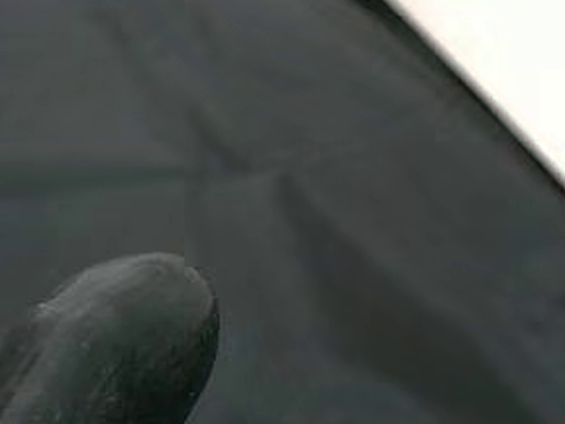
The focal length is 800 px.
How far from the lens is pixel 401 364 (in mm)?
228

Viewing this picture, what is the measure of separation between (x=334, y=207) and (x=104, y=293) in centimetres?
21.0

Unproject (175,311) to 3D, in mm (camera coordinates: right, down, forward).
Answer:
(-11, 11, 89)

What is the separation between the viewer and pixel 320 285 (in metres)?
0.26

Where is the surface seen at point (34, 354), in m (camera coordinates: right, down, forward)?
(-0.021, 0.012, 0.072)

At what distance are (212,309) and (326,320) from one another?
5.80 inches

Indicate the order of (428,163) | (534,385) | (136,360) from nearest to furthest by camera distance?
(136,360) → (534,385) → (428,163)

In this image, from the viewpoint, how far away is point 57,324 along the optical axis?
0.08 meters

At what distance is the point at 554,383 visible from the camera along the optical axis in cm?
21.8

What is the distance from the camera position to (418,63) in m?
0.38

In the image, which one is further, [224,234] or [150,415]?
[224,234]

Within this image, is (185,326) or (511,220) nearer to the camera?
(185,326)

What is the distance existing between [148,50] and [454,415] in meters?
0.25

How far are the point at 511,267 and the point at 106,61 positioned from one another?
0.704 feet

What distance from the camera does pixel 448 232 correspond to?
27.5 cm

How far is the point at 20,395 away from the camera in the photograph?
67 millimetres

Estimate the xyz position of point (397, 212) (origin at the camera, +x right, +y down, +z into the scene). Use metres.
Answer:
(0.041, 0.000, 0.286)

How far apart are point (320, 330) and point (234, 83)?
0.517 feet

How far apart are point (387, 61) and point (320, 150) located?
0.08 meters

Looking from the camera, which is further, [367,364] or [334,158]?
[334,158]

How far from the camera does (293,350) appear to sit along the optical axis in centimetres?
23.4

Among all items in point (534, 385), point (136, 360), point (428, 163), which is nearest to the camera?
point (136, 360)

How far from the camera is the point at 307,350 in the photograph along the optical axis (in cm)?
23.4
